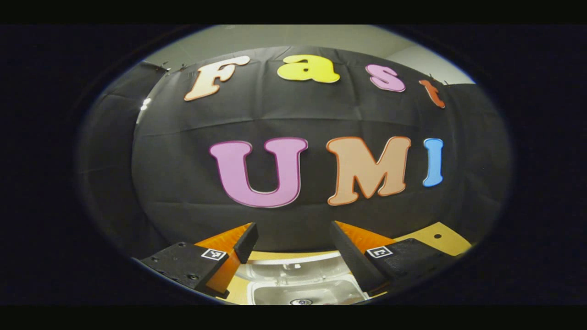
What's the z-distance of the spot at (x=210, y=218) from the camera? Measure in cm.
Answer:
46.4 centimetres.
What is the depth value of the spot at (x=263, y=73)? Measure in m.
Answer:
0.443 metres.
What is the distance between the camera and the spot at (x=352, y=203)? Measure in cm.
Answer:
47.7 centimetres.
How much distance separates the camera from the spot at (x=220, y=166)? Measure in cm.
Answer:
44.7 centimetres.
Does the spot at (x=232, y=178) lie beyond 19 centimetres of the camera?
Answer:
Yep.
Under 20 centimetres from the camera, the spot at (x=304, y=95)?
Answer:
Nope.
